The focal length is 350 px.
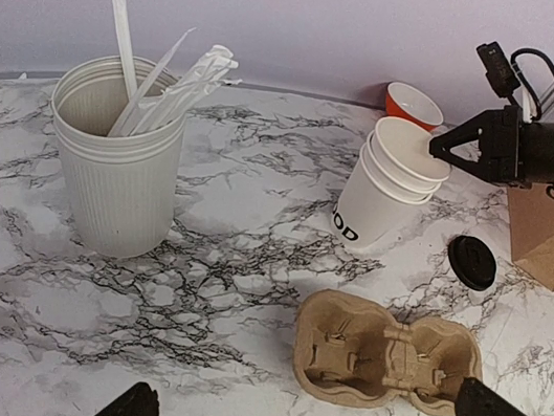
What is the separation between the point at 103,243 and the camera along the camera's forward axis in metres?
0.300

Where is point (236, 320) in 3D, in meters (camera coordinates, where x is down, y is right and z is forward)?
(0.104, -0.039, 0.318)

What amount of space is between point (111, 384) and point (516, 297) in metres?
0.550

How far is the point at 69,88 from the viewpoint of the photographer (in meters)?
0.244

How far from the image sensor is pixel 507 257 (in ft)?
1.629

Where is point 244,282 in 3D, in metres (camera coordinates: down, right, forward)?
(0.073, -0.033, 0.345)

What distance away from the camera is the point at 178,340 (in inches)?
11.45

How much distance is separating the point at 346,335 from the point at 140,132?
0.261m

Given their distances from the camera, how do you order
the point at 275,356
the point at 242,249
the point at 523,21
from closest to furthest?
the point at 275,356 < the point at 242,249 < the point at 523,21

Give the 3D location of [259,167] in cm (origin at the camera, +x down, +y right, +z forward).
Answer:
(-5.2, -2.3, 44.6)

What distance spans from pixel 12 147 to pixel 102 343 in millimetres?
272

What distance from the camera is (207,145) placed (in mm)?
445

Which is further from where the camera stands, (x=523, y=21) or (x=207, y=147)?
(x=523, y=21)

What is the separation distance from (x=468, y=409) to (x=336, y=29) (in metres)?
0.563

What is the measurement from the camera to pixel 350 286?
0.378m

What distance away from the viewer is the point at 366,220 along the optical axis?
0.362 metres

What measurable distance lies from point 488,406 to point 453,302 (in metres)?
0.388

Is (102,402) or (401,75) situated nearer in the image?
(102,402)

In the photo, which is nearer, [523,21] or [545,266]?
[545,266]

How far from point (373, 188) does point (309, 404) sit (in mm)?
212

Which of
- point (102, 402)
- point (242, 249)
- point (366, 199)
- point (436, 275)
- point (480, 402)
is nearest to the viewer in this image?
point (480, 402)

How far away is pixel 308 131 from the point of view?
0.522 meters

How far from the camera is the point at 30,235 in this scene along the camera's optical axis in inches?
11.83
